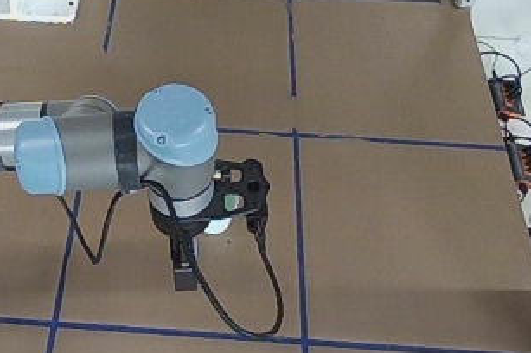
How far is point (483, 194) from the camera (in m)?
1.158
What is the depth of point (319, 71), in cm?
132.8
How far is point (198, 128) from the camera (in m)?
0.579
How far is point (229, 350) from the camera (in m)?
1.001
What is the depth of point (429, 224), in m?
1.128
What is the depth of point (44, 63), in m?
1.345
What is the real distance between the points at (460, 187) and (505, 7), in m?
0.667
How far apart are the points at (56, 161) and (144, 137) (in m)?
0.087
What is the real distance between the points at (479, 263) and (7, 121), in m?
0.826
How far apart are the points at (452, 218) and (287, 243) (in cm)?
30.0
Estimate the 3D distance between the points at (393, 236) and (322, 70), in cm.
39.0
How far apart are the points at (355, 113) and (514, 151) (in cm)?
33.8
